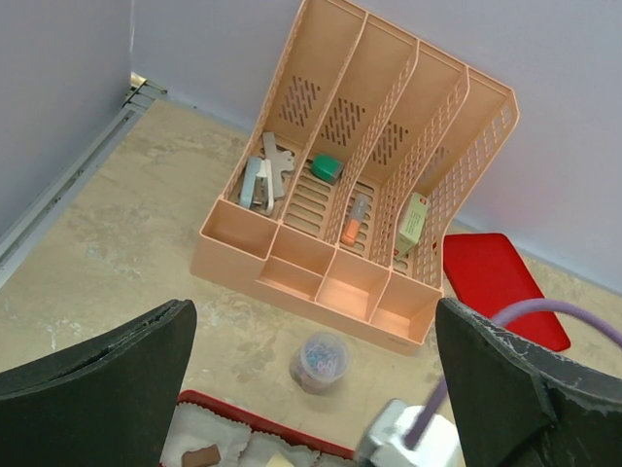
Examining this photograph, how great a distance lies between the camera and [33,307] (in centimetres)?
46.3

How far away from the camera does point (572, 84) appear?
23.24 inches

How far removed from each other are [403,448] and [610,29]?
611 millimetres

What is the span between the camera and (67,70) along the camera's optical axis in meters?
0.552

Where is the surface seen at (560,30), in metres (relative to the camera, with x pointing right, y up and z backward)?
(0.337, 0.274, -0.543)

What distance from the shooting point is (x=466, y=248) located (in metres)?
0.770

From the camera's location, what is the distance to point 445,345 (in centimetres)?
13.2

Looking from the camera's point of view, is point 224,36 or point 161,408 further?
point 224,36

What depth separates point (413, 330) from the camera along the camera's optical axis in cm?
59.8

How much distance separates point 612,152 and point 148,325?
780mm

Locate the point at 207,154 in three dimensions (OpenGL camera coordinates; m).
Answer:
(-0.166, 0.128, -0.688)

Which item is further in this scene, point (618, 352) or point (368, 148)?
point (618, 352)

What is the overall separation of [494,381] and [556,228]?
0.835 metres

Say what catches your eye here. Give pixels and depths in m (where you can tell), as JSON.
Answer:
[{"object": "small clear jar", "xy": [320, 360]}, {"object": "box", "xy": [238, 413], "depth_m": 0.424}]

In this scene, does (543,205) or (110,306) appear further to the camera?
(543,205)

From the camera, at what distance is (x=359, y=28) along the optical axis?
58.1cm

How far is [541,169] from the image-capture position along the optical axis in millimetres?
707

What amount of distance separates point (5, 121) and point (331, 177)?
45.2 centimetres
